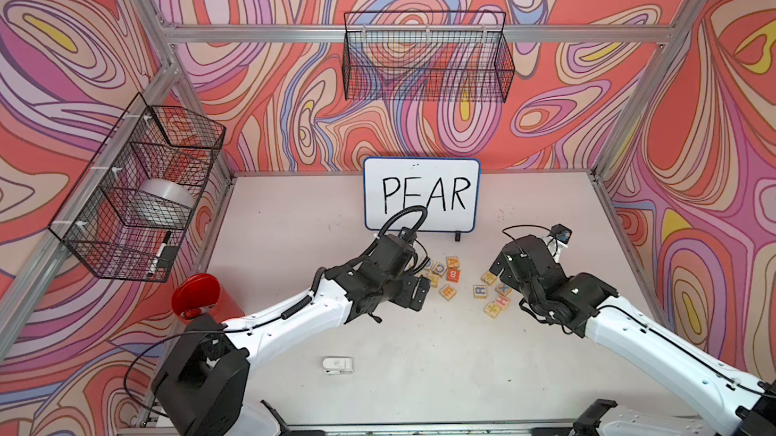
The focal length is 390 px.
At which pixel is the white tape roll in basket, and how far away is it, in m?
(174, 203), 0.714 m
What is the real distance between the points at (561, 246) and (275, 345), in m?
0.516
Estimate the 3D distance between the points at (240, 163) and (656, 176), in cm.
118.6
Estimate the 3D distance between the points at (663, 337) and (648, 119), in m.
0.764
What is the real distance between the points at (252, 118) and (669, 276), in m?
1.171
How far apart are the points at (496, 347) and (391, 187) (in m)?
0.461
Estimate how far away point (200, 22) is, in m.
0.899
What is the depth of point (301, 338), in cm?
52.3
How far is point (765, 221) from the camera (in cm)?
69.9
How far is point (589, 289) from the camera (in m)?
0.566
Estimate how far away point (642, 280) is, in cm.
104.1
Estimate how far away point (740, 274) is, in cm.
74.7
